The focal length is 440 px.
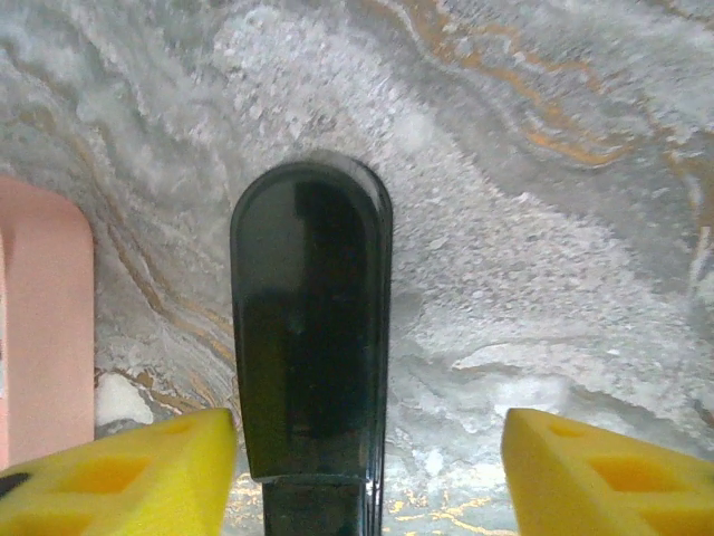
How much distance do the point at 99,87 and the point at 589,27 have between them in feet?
0.486

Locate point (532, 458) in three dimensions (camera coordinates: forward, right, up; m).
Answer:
(0.077, 0.030, -0.034)

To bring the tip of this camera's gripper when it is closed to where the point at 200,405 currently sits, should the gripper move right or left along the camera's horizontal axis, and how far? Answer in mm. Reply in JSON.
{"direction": "left", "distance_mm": 54}

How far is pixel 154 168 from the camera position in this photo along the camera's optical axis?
0.133 m

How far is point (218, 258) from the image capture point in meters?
0.136

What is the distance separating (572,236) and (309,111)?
0.090m

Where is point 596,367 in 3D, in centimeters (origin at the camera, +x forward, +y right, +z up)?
(14.0, 7.6, -3.2)

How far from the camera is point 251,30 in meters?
0.129

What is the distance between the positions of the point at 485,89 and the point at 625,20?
4.6cm

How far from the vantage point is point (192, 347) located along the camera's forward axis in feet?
0.455

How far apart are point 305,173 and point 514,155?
83mm

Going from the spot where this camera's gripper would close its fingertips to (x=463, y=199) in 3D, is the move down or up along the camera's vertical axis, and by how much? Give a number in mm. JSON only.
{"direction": "up", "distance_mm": 56}

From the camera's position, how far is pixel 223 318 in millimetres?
138

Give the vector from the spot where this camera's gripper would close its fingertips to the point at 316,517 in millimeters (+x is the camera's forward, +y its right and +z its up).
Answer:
(0, -11, -18)

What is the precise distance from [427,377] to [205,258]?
0.080m

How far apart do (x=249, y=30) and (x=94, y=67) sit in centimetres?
4.8

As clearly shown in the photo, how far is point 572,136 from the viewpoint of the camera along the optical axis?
0.436 ft

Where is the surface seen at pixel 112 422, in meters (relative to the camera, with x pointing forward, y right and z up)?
(0.141, -0.081, -0.050)

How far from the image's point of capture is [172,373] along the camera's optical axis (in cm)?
14.0

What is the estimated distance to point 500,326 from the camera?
13.9cm

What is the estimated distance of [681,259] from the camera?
0.449ft

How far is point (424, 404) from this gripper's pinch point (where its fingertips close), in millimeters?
53
